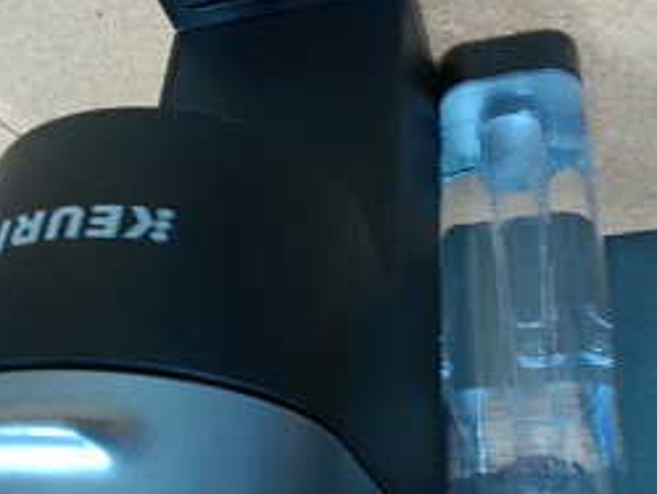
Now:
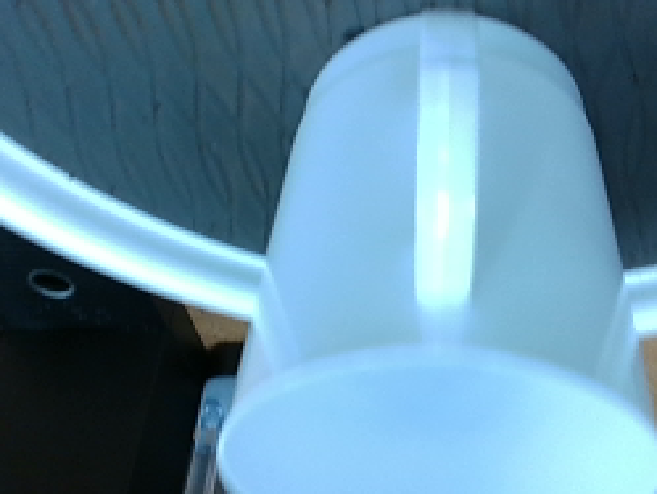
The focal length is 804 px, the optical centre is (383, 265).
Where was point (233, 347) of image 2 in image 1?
[472, 48]
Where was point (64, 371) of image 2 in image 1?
[273, 57]
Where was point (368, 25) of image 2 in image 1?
out of view
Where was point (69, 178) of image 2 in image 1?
out of view
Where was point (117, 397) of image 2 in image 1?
[352, 73]
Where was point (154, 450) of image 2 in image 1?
[411, 143]
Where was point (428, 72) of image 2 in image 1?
out of view
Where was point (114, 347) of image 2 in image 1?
[334, 21]
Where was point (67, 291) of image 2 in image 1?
out of view
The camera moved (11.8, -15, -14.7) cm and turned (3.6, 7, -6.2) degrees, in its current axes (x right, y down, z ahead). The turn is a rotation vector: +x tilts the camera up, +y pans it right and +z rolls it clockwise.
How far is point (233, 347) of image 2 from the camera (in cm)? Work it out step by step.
In image 1: (472, 48)
Lens distortion: small
With the camera's turn undone = (472, 48) rotated by (-3.6, -7, 6.2) degrees = (393, 108)
Shift in y = 108 - 347 = -239 px
Pixels from centre = 108 - 265 = -157 px
Depth = (focal length × move down - pixels from centre × move ahead) / shift = (804 × (-15) - (-157) × (-14.7)) / (-239) = (-12060 - 2307.9) / (-239) = -14367.9 / (-239) = 60.1 cm
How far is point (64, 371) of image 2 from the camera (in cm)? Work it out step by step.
In image 1: (273, 57)
Lens distortion: small
With the camera's turn undone = (273, 57) rotated by (-3.6, -7, 6.2) degrees = (194, 90)
Shift in y = 90 - 371 = -281 px
Pixels from centre = 90 - 265 = -175 px
Depth = (focal length × move down - pixels from centre × move ahead) / shift = (804 × (-15) - (-175) × (-14.7)) / (-281) = (-12060 - 2572.5) / (-281) = -14632.5 / (-281) = 52.1 cm
